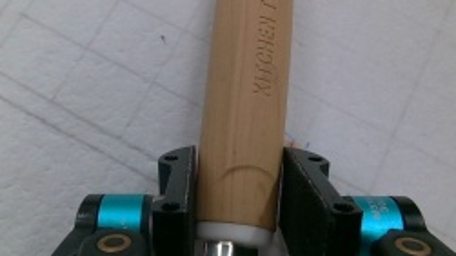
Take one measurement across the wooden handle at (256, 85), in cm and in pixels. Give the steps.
Physical size: about 1.8 cm
Edge pixels: (207, 81), (285, 88)
Size in the image = sqrt((285 - 207)^2 + (88 - 81)^2) = 78 px
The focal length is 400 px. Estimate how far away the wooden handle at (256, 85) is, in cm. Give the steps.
Depth = focal length * physical size / size in the image = 400 * 1.8 / 78 = 9.2 cm
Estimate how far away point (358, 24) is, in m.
0.12
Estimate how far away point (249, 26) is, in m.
0.09
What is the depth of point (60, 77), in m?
0.12
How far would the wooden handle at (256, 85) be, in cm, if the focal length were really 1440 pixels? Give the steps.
Depth = focal length * physical size / size in the image = 1440 * 1.8 / 78 = 33.2 cm
